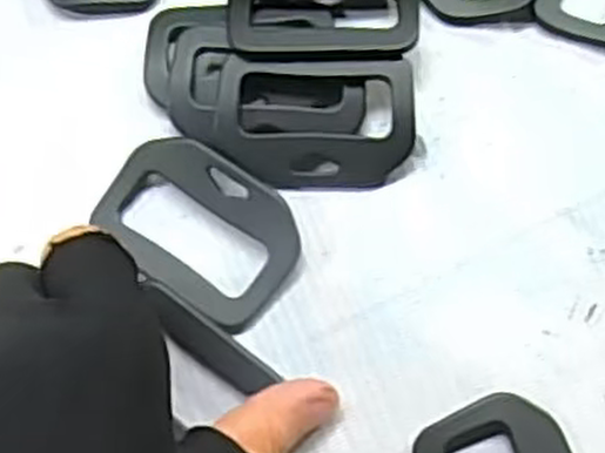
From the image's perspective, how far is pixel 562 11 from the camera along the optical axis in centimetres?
30.1

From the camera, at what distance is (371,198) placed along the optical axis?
28.7cm

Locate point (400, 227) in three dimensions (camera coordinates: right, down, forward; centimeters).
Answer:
(3.0, 0.0, 28.3)

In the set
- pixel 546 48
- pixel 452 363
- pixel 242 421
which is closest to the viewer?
pixel 242 421

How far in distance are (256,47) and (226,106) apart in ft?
0.069

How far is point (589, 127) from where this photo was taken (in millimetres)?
288

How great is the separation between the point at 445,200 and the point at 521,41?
6.2 centimetres

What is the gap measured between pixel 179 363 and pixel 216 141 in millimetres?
67

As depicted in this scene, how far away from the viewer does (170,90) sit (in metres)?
0.293

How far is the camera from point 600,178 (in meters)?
0.282

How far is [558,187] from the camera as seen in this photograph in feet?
0.927

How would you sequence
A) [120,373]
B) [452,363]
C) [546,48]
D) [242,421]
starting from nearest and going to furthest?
[120,373] → [242,421] → [452,363] → [546,48]

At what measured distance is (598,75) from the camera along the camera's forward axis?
293mm

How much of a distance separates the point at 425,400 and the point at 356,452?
0.024m

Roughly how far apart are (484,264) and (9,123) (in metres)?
0.155

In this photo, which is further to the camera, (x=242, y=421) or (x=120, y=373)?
(x=242, y=421)

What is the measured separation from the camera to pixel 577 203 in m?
0.280

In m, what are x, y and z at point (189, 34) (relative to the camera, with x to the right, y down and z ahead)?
(-0.035, -0.061, 0.296)

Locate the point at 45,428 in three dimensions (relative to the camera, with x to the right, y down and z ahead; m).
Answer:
(-0.049, 0.039, 0.188)

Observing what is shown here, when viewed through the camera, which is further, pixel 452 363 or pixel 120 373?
pixel 452 363

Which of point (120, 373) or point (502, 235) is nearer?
point (120, 373)

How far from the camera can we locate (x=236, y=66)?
0.288 meters

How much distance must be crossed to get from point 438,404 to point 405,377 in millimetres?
12
